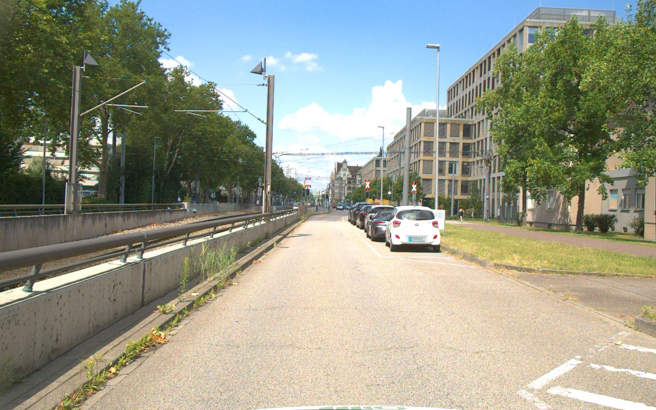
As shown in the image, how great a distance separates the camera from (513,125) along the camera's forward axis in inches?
1785

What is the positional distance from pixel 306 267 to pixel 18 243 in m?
11.7

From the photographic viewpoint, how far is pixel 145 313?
7.02 meters

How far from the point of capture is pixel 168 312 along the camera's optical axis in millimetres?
7120

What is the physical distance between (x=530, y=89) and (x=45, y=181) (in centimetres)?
3911

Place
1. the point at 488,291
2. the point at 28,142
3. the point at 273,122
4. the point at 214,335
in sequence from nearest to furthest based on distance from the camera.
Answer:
the point at 214,335 < the point at 488,291 < the point at 273,122 < the point at 28,142

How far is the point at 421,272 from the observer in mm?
12815

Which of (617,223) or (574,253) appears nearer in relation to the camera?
(574,253)

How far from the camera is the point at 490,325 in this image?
725 centimetres

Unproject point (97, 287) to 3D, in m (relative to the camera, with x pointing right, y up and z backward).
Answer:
(-2.49, -0.86, -5.84)

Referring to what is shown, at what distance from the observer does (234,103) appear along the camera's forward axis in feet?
79.5

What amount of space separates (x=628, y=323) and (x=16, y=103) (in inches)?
1377

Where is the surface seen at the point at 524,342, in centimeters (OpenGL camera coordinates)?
(218, -153, -628)

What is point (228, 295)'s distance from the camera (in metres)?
9.27

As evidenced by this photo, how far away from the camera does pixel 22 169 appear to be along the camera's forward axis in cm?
3827

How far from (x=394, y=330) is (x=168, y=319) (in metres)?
2.81

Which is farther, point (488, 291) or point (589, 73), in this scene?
point (589, 73)

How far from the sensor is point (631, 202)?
4416 cm

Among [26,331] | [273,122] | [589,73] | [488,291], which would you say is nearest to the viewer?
[26,331]

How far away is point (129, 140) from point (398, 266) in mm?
61621

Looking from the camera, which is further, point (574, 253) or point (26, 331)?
point (574, 253)

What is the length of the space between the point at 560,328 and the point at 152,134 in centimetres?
6993

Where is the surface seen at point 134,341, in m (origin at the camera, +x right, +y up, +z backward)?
(-2.03, -1.36, -5.61)
